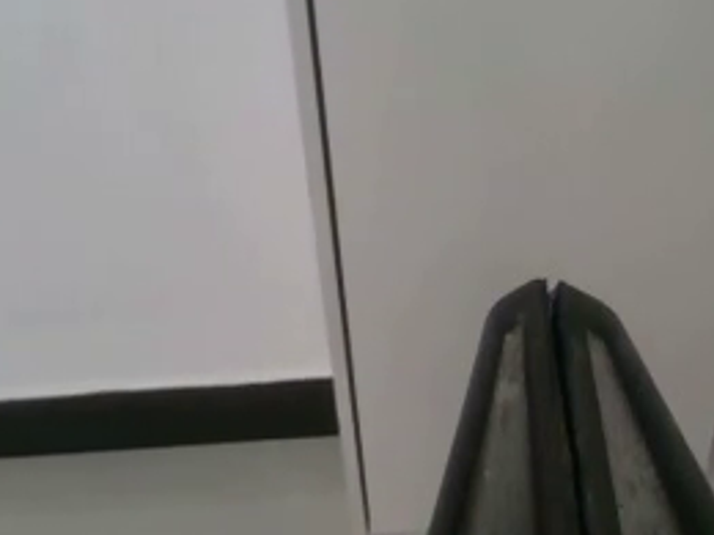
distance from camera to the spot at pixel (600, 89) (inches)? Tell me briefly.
Approximately 18.0 inches.
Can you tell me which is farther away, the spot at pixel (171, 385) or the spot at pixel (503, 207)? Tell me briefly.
The spot at pixel (171, 385) is further.
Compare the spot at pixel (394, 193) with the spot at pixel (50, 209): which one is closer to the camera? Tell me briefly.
The spot at pixel (394, 193) is nearer.
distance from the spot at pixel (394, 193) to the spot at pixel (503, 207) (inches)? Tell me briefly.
Looks like 2.4 inches.
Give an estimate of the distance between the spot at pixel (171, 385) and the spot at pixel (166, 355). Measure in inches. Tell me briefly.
1.4 inches
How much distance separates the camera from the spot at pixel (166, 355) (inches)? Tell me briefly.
Somewhere near 35.4 inches.
